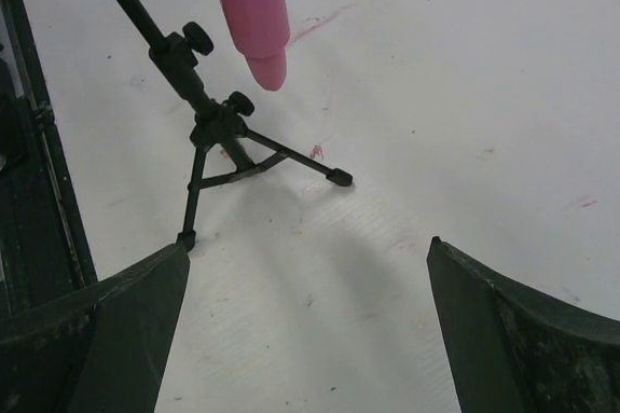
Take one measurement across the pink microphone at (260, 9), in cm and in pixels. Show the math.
Actual span: about 2.9 cm
Opposite edges: (225, 15), (285, 5)
Span in the image = sqrt((285 - 225)^2 + (15 - 5)^2) = 61 px
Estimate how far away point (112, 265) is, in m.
0.388
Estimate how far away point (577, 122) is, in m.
0.358
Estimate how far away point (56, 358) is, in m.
0.077
